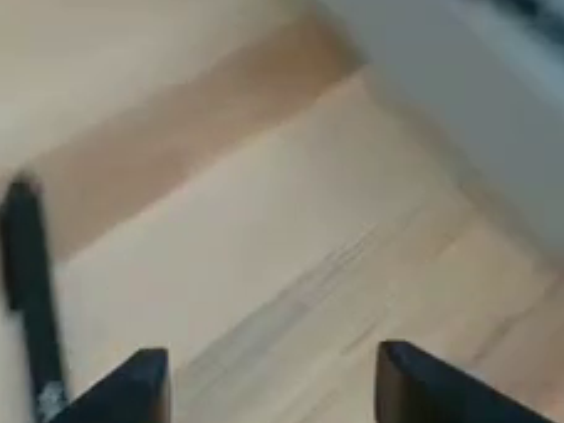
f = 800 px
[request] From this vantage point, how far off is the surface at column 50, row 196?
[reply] 22.6 centimeters
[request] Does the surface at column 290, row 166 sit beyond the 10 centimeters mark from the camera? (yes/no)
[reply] yes
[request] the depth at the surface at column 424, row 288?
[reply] 26.5 centimeters
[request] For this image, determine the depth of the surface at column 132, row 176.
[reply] 23.8 centimeters
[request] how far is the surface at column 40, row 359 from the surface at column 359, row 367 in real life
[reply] 9.7 centimeters
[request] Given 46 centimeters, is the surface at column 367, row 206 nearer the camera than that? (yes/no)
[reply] yes
